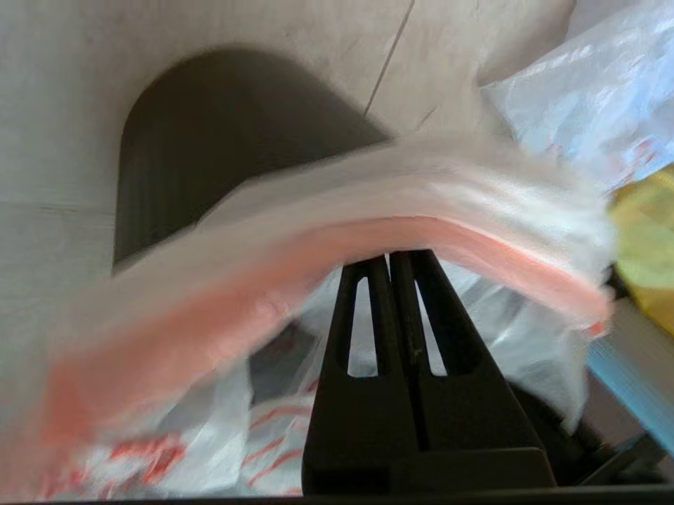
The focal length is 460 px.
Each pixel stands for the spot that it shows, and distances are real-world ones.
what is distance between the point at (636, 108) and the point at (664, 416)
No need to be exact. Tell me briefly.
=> Straight-line distance, the point at (636, 108) to the point at (664, 416): 430mm.
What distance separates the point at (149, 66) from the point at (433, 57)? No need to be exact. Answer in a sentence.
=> The real-world distance between the point at (149, 66) and the point at (433, 57) is approximately 245mm.
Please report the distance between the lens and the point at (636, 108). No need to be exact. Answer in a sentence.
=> Seen from the camera, the point at (636, 108) lies at a depth of 416mm.
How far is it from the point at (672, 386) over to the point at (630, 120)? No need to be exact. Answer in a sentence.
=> The segment joining the point at (672, 386) and the point at (630, 120) has a length of 392mm.
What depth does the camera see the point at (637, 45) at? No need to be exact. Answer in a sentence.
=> In this image, the depth of the point at (637, 45) is roughly 380mm.
